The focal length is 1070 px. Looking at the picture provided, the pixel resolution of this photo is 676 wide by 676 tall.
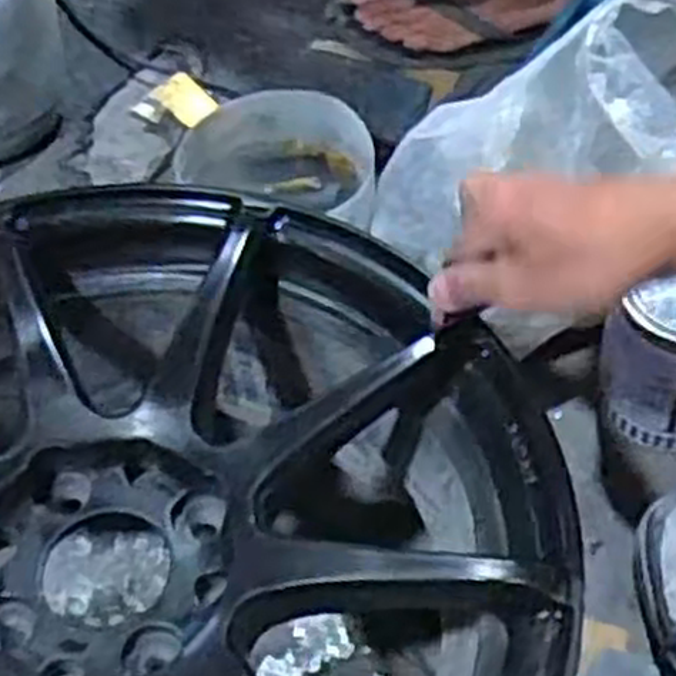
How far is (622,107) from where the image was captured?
0.690 metres

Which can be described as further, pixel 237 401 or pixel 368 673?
pixel 237 401

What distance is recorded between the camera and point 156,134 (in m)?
0.935

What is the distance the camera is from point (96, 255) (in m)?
0.608

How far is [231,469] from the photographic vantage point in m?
0.534

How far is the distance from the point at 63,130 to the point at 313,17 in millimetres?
272

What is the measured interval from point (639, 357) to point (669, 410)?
0.139ft

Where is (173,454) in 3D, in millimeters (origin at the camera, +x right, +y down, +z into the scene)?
(-81, 58, 540)

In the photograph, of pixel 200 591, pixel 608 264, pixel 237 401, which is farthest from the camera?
pixel 237 401

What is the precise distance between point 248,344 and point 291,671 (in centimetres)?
19.8

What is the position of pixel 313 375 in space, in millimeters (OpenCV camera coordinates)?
(-15, 23, 664)

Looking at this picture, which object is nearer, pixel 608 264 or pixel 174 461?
pixel 608 264

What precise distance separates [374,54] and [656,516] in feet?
1.728

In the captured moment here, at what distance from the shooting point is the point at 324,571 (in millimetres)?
482

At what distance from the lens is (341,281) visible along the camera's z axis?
23.63 inches

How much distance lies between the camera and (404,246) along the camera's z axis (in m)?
0.774

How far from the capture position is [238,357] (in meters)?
0.676

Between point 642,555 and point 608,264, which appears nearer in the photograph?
point 608,264

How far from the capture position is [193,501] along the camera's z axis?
54.4cm

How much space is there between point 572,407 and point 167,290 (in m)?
0.315

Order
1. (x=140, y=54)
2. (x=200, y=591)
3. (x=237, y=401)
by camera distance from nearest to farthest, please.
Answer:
(x=200, y=591) → (x=237, y=401) → (x=140, y=54)

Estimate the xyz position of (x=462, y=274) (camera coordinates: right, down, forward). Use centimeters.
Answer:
(5.9, -3.0, 49.9)

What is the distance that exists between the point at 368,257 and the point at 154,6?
546 mm
